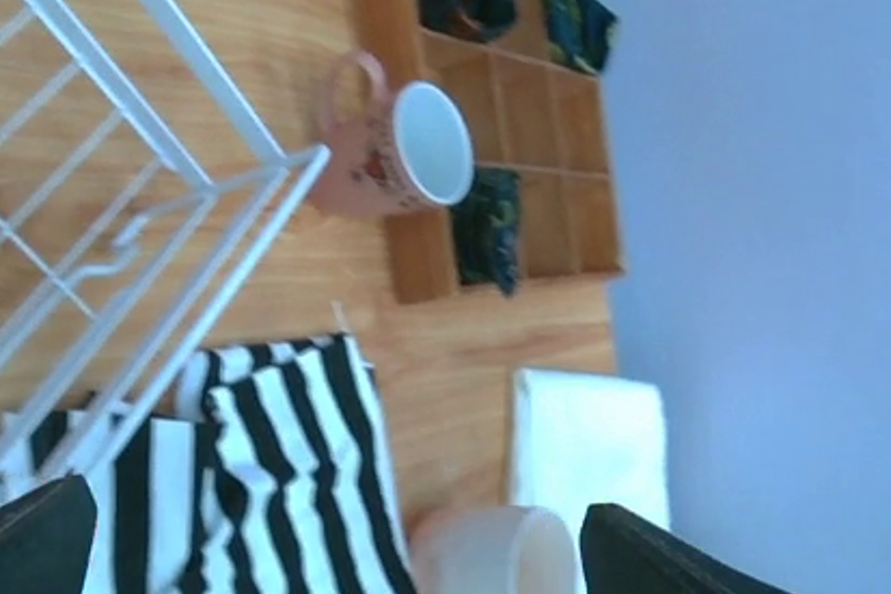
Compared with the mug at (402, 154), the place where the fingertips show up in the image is lower.
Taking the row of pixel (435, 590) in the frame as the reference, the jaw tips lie above it.
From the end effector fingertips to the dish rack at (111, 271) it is 27.3 centimeters.
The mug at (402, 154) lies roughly 34.6 centimeters from the fingertips.
